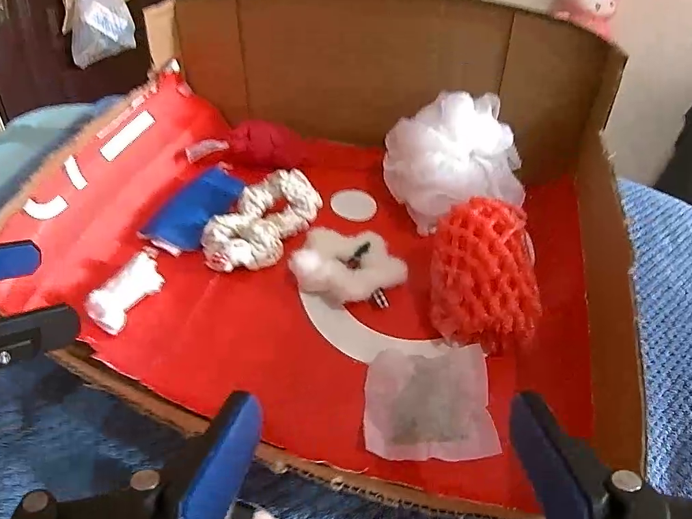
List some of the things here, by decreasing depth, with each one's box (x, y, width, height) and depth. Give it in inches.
- round powder puff: [330, 189, 47, 33], 11.3 in
- blue packet: [139, 167, 106, 88], 9.6 in
- white scrunchie: [201, 169, 122, 103], 9.2 in
- white fluffy hair clip: [288, 227, 120, 79], 8.6 in
- white tea bag: [364, 345, 137, 116], 7.2 in

